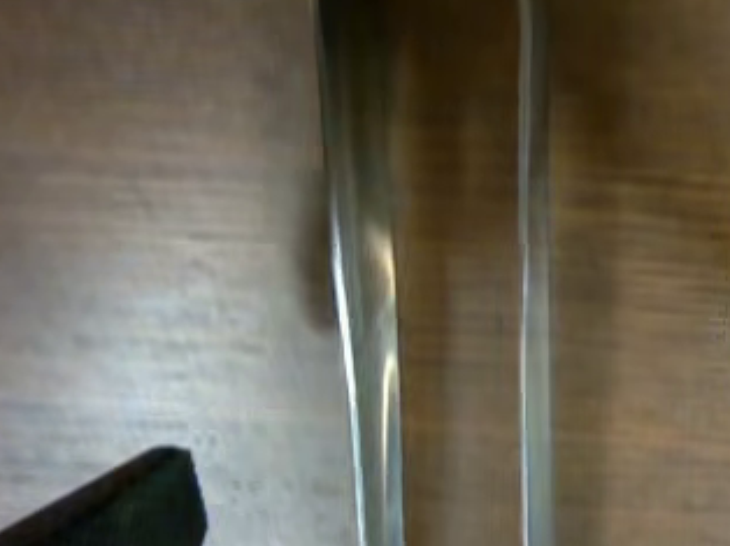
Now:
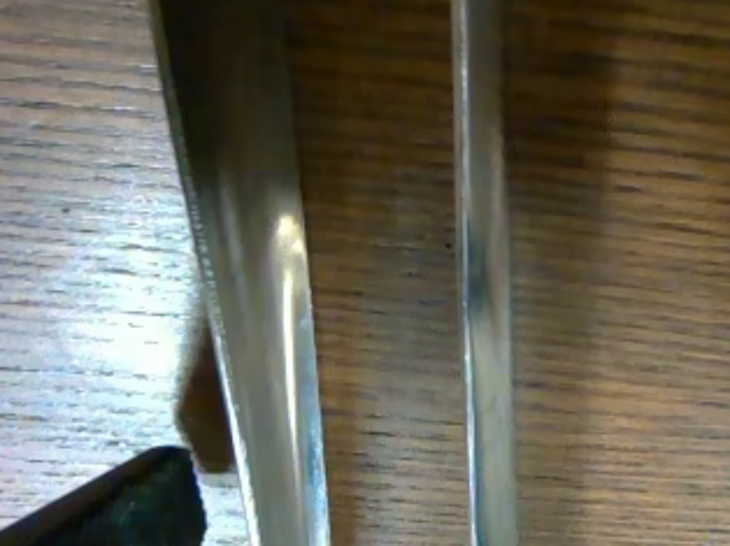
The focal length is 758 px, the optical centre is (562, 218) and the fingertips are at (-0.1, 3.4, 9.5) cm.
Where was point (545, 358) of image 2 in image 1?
[572, 407]
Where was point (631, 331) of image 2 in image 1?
[636, 385]
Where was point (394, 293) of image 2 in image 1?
[464, 358]
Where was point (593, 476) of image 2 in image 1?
[609, 498]
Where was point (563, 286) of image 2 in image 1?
[583, 351]
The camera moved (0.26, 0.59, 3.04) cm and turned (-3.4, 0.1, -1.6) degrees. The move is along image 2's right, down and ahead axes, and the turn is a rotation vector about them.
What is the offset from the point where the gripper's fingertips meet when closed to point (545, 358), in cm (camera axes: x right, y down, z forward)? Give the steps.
Same point in image 1: (572, 407)
Lens distortion: small
With the camera's turn undone = (572, 407) rotated by (3.4, -0.1, 1.6) degrees = (566, 360)
Parallax in x = 566 − 545 = 21 px
Pixels from centre = 566 − 562 = 4 px
Depth = (focal length × move right − pixels from centre × move ahead) / parallax = (758 × 0.26 − 4 × 3.04) / 21 = (197.08 − 12.16) / 21 = 184.92 / 21 = 8.8 cm
Right of the camera = (x − centre x) × depth / focal length = (545 − 562) × 8.8 / 758 = -0.2 cm
Down from the camera = (y − centre y) × depth / focal length = (358 − 218) × 8.8 / 758 = 1.6 cm
Offset = (right, down, depth) − fingertips = (-0.2, 1.6, 8.8) − (-0.1, 3.4, 9.5) = (-0.1, -1.8, -0.7) cm
Would closing now pinch that exact spot? no
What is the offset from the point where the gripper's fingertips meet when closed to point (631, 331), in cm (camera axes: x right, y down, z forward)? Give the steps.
Same point in image 1: (636, 385)
Lens distortion: small
With the camera's turn undone = (636, 385) rotated by (3.4, -0.1, 1.6) degrees = (630, 340)
Parallax in y = 340 − 331 = 9 px, too small to triangulate
Estimated depth ≈ 8.6 cm
Right of the camera = (x − centre x) × depth / focal length = (631 − 562) × 8.6 / 758 = 0.8 cm
Down from the camera = (y − centre y) × depth / focal length = (331 − 218) × 8.6 / 758 = 1.3 cm
Offset = (right, down, depth) − fingertips = (0.8, 1.3, 8.6) − (-0.1, 3.4, 9.5) = (0.9, -2.1, -0.9) cm
Would closing now pinch that exact spot? no
